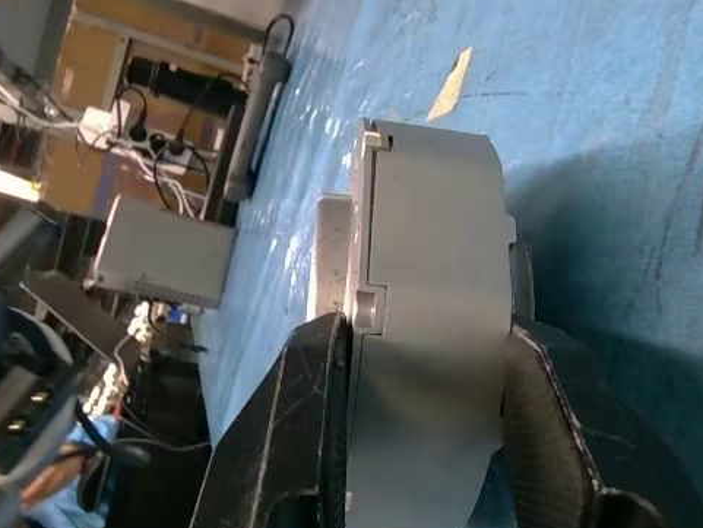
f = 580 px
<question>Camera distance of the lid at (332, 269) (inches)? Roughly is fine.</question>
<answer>The depth is 4 in.</answer>
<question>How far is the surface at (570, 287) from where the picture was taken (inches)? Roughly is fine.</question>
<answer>5 in or so.</answer>
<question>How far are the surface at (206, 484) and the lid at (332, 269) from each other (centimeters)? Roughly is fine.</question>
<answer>I get 5 cm.</answer>
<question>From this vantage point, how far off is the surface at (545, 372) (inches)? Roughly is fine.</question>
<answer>Close to 3 in.</answer>
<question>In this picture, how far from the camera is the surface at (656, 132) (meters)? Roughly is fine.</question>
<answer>I'd say 0.11 m.</answer>
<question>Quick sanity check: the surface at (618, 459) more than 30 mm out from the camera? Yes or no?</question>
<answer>Yes.</answer>
